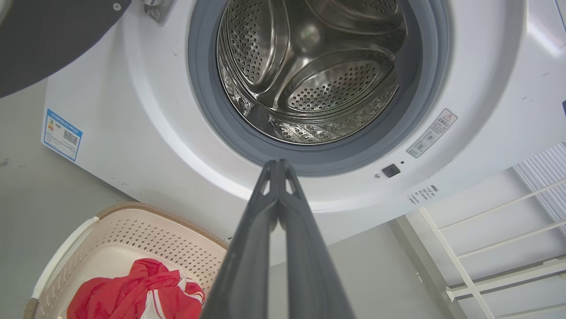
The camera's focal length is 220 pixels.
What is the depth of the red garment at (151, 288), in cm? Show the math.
Physical span ≈ 22.1 cm
Endpoints: (79, 288), (200, 288)
Span in pixels = 200 − 79 = 121 px
Depth = focal length × physical span / span in pixels = 220 × 22.1 / 121 = 40.2 cm
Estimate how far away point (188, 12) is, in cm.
26.4
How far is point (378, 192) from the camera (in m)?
0.391
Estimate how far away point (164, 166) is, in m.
0.405
